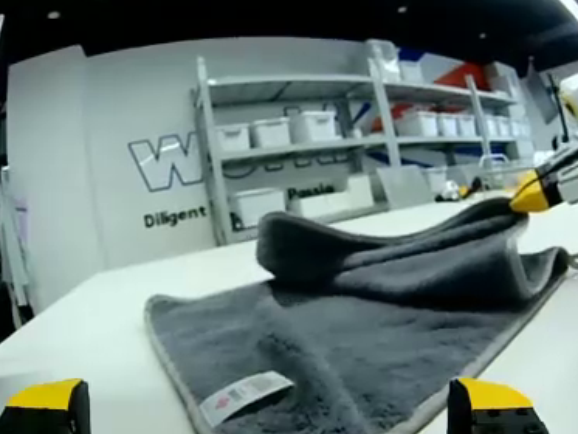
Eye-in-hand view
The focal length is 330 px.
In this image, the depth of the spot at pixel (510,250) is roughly 0.2 m.
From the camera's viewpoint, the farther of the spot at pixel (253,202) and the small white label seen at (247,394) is the spot at pixel (253,202).
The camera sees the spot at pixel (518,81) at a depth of 4.2 m.
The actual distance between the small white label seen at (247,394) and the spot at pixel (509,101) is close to 5.2 m.
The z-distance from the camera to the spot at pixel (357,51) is 3.2 m.
